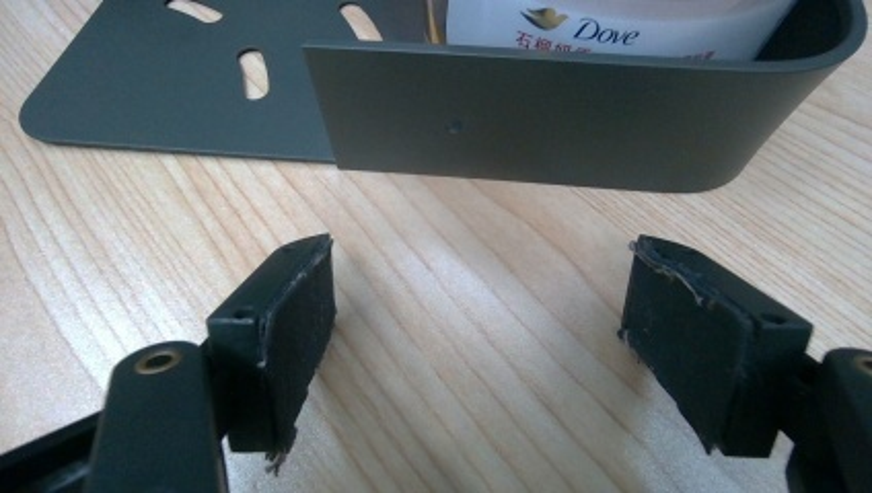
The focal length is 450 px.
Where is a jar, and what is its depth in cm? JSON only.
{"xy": [618, 25], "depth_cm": 8.7}
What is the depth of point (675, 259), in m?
0.077
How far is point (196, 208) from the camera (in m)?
0.121
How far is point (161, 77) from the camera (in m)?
0.143
